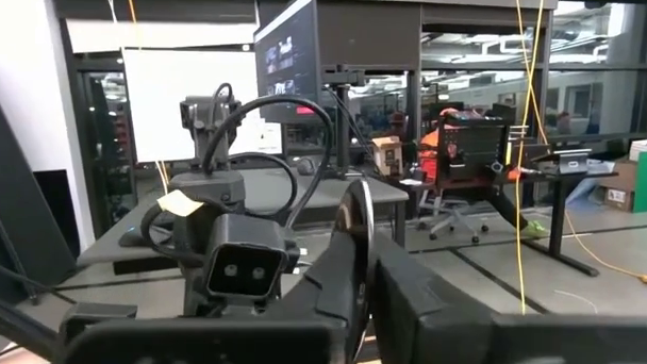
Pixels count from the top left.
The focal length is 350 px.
Work out how far pixel column 533, row 269 is from pixel column 398, row 73. (in m) -> 2.14
Work out how far pixel column 563, row 254 is from pixel column 121, row 226. (in m) -> 3.04
Work out how far pixel column 529, row 44 is from pixel column 494, row 42. (in m) -> 0.41
Find the distance between pixel column 121, row 226 and the camera. (in m) -> 0.92
I'd like the distance from the camera to pixel column 563, row 254. (in m) -> 2.68
